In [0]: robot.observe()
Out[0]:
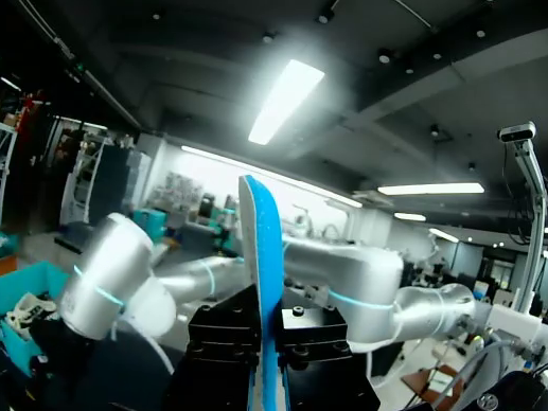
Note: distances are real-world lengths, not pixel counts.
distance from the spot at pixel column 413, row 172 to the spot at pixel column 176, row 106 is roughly 5.15 m
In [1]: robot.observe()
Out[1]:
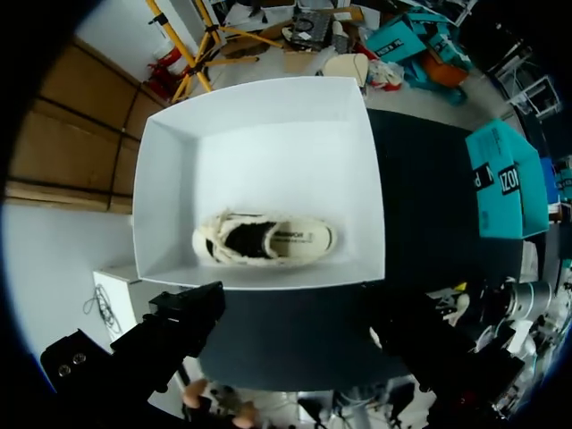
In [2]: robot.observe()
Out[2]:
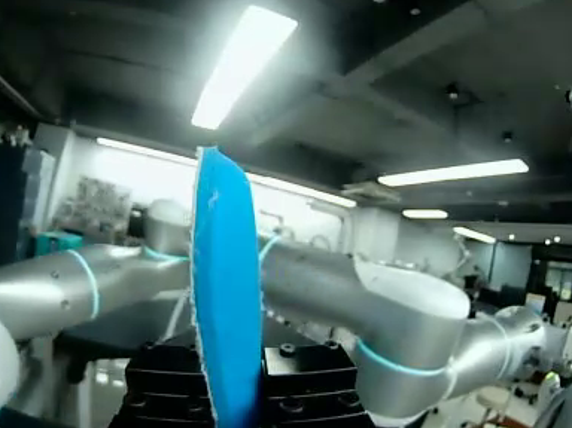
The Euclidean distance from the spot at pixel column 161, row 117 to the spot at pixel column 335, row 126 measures 2.76 m.
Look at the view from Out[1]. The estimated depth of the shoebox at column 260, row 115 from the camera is 0.32 m.
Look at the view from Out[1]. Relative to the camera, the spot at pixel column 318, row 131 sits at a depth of 0.36 m.
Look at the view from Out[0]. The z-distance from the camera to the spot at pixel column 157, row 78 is 3.28 m.
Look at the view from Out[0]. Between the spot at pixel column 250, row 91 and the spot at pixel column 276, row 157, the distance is 2.18 m.
